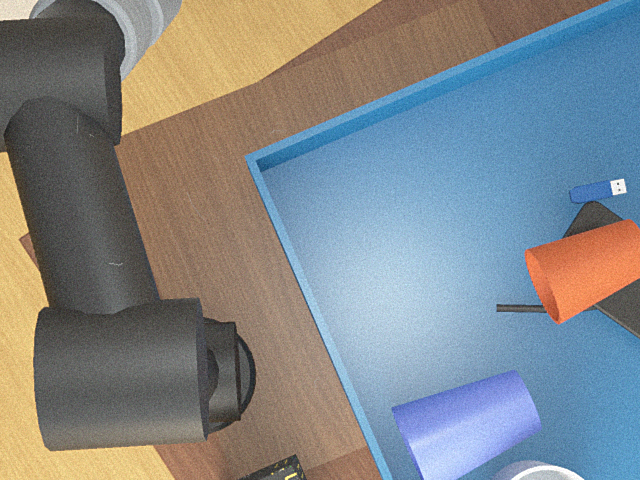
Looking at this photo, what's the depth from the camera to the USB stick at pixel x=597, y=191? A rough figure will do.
1.2 m
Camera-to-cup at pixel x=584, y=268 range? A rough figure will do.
1.2 m
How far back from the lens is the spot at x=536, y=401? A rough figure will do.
1.3 m
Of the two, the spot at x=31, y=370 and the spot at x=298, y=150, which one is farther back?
the spot at x=31, y=370
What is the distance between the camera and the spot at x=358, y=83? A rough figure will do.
1.3 m
